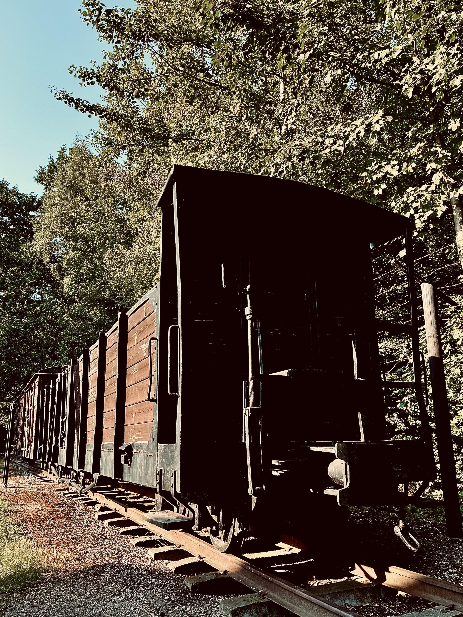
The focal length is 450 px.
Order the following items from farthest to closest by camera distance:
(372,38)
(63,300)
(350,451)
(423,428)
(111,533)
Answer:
1. (63,300)
2. (372,38)
3. (111,533)
4. (423,428)
5. (350,451)

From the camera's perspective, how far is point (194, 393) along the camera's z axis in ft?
11.1

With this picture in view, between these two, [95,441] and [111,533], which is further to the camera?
[95,441]

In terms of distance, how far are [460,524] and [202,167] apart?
9.43 m

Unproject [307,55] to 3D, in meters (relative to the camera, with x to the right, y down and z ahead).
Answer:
(1.20, -4.02, 7.17)

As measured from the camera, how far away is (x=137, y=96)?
503 inches

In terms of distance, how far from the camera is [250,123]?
10.8 m

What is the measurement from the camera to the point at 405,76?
22.4 ft

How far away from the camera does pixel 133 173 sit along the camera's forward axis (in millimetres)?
15977

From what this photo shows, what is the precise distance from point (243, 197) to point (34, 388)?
13178mm

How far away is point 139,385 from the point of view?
4.64 m

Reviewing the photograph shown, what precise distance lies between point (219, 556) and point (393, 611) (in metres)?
1.31

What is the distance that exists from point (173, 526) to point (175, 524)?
28 mm

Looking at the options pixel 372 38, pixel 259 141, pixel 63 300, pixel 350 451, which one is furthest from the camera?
pixel 63 300

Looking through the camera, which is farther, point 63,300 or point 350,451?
point 63,300

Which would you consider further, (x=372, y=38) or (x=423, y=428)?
(x=372, y=38)

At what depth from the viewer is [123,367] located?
5.38 metres

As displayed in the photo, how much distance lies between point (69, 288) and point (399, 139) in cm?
2119

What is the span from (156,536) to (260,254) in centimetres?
313

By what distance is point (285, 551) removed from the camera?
404 centimetres

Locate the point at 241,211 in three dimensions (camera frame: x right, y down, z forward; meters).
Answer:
(0.09, -0.86, 4.00)

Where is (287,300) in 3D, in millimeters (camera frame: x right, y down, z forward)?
(505, -70, 4043)

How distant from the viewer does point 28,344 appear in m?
26.0
